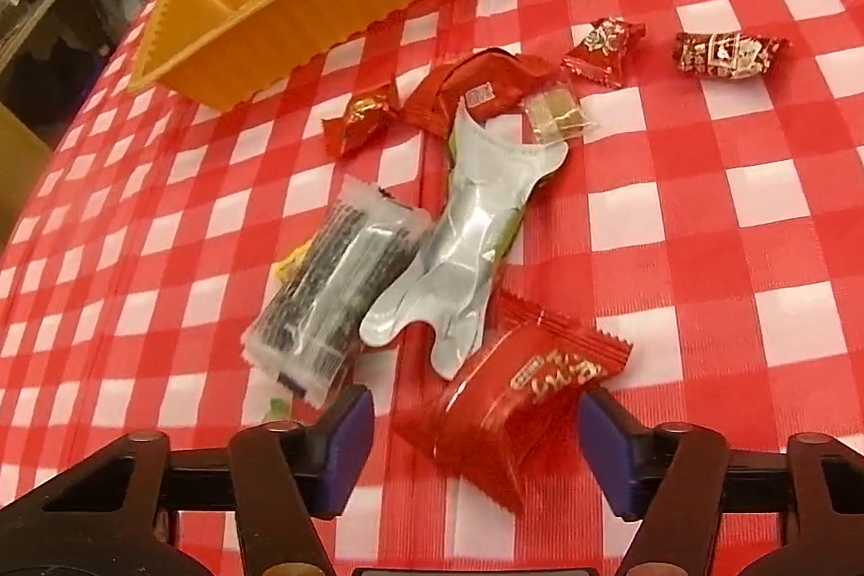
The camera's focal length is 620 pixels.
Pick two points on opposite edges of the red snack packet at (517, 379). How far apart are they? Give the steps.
Real size ≈ 6.4 cm
Endpoints: (449, 474), (563, 318)
Size in the image = √((563 - 449)² + (474 - 318)²) = 193 px
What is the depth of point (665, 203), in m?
0.231
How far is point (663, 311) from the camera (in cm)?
20.8
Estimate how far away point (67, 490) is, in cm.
6.7
